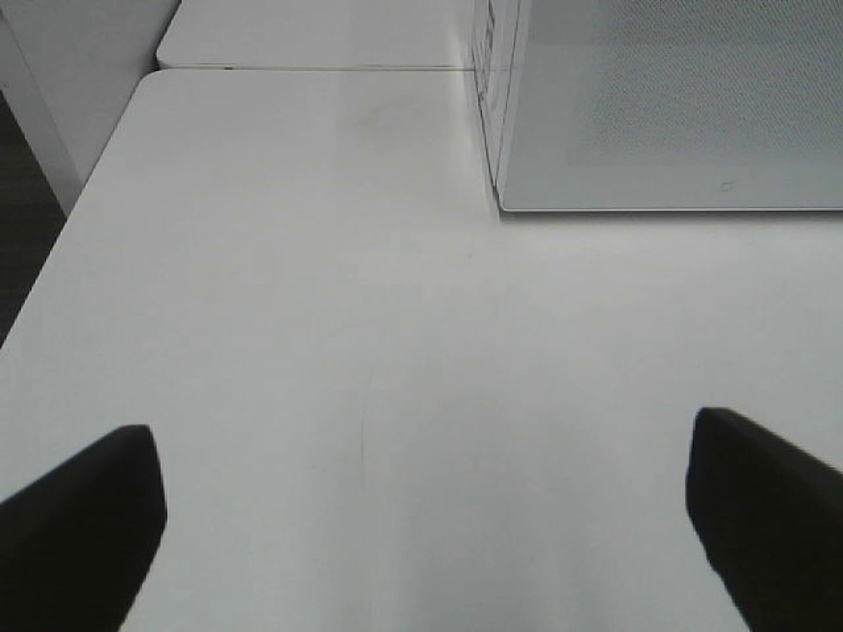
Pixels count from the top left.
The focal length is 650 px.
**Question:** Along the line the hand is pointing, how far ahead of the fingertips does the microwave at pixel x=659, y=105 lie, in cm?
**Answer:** About 37.3 cm.

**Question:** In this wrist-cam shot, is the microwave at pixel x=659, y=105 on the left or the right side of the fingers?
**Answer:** My answer: right.

